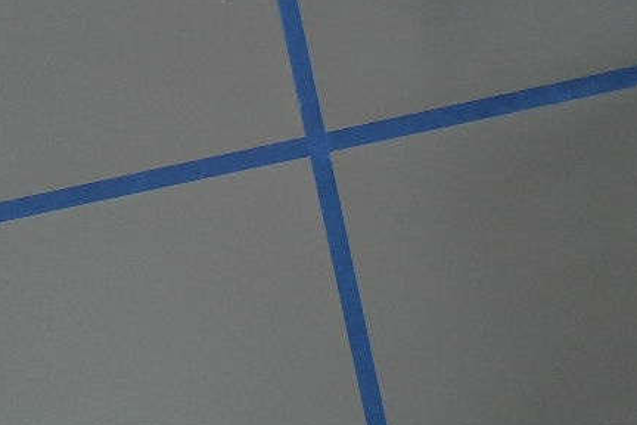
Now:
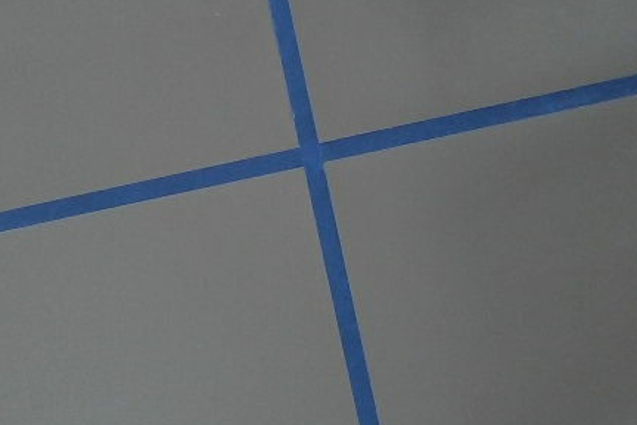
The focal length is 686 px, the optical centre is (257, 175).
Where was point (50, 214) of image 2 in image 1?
[54, 204]
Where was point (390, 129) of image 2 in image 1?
[397, 118]
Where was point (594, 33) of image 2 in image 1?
[605, 21]
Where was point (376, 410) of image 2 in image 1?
[383, 403]
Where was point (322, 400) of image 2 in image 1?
[328, 392]
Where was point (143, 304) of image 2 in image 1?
[148, 295]
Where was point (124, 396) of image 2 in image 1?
[128, 387]
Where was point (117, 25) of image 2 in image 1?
[121, 13]
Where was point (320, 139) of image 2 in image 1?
[327, 128]
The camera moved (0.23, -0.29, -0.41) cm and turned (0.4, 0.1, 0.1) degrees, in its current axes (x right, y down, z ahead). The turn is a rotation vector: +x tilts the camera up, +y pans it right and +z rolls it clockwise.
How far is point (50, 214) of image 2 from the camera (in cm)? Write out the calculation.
In image 1: (54, 204)
Lens distortion: small
With the camera's turn undone = (54, 204) rotated by (-0.4, -0.1, -0.1) degrees = (53, 209)
Shift in y = 209 - 214 = -5 px, too small to triangulate
Depth ~ 34.8 cm
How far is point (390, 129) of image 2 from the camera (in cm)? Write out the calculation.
In image 1: (397, 118)
Lens distortion: small
With the camera's turn undone = (397, 118) rotated by (-0.4, -0.1, -0.1) degrees = (396, 123)
Shift in x = 396 - 390 = 6 px, too small to triangulate
Depth ~ 34.2 cm
